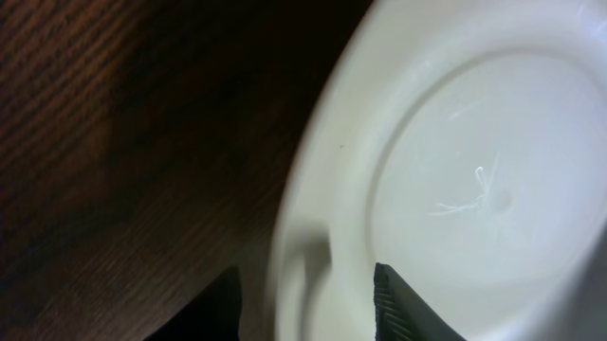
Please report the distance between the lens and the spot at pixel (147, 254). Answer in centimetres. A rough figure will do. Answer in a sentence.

The spot at pixel (147, 254) sits about 10 cm away.

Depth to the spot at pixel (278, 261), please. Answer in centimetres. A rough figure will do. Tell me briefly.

Around 11 cm.

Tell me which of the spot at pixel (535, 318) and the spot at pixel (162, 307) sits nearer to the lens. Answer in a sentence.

The spot at pixel (162, 307) is closest.

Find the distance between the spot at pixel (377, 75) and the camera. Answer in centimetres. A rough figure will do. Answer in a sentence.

I'd say 10 cm.

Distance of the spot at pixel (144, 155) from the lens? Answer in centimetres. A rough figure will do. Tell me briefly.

9 cm or so.

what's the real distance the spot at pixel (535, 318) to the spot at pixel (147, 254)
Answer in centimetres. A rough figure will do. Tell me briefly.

About 17 cm, straight-line.

